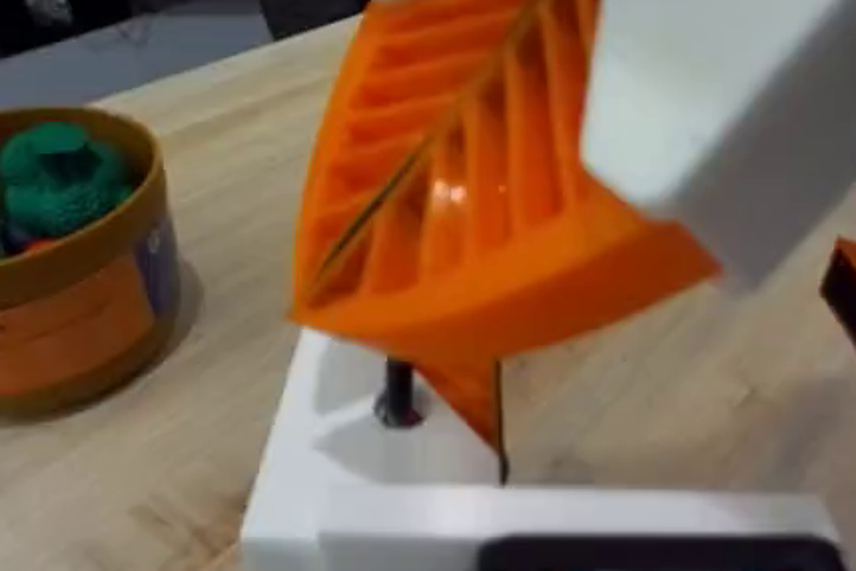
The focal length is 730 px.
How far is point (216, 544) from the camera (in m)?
0.30
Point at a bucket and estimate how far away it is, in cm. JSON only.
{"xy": [30, 328], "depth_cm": 30.5}
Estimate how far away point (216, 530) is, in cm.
30.5
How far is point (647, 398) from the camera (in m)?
0.37
